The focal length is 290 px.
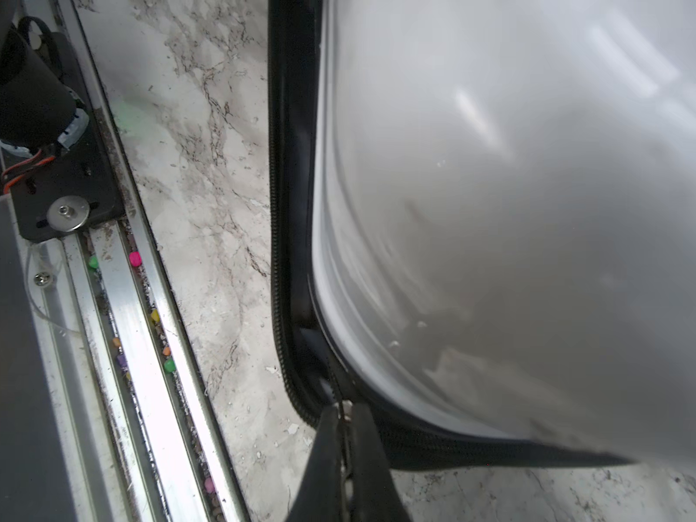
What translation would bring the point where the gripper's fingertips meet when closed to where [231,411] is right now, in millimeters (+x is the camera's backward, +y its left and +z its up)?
(-123, 85, -56)

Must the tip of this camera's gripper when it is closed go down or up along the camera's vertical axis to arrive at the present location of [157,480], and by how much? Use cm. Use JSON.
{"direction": "down", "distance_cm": 9.2}

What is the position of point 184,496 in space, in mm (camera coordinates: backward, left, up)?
(-197, 113, -151)

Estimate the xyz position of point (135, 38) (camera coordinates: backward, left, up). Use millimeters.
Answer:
(-307, 231, 226)

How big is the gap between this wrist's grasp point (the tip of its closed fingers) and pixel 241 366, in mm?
158

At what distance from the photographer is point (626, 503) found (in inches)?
9.52

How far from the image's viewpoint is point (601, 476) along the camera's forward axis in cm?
24.5

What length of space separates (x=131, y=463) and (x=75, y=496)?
1.39 inches

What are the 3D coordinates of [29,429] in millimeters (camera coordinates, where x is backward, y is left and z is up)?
(-193, 221, -108)

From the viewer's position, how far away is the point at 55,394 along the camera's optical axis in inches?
7.91

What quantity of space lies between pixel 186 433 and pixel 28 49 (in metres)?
0.285

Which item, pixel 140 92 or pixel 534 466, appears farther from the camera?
pixel 140 92

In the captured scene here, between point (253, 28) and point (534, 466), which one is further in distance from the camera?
point (253, 28)

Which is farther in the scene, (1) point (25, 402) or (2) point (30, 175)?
(2) point (30, 175)

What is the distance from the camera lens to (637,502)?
0.799ft

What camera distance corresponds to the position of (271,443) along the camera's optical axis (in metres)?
0.215

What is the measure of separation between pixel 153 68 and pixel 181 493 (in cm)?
36.4

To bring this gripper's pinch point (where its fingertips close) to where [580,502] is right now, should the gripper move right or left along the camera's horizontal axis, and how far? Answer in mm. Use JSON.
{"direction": "right", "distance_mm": 184}

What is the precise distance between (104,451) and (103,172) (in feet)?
0.677

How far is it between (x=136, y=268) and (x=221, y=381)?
117mm

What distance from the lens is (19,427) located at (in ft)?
0.631

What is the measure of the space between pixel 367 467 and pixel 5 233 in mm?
329

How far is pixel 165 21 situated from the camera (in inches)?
12.57

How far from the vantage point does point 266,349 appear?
234mm

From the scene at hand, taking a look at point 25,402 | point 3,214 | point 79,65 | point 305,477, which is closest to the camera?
point 305,477

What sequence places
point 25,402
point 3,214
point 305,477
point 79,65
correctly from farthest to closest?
point 79,65 > point 3,214 > point 25,402 > point 305,477

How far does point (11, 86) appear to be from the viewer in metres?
0.195
